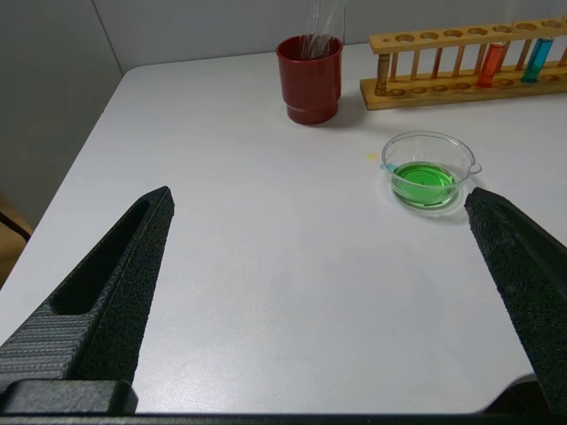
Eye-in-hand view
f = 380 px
Query: Moving the container at column 430, row 164 horizontally to reach the blue tube: right or left?
Result: right
Query: Quick one: in the image, is the blue tube right of the red cup or left of it?
Result: right
Query: Is the container at column 430, row 164 more than 200 mm wide? Reply YES or NO.
Result: NO
Query: In the photo, compared with the container at column 430, row 164, is the blue tube down or up?
Result: up
Query: In the image, going from the red cup to the container at column 430, row 164, is the direction up or down?
Result: down
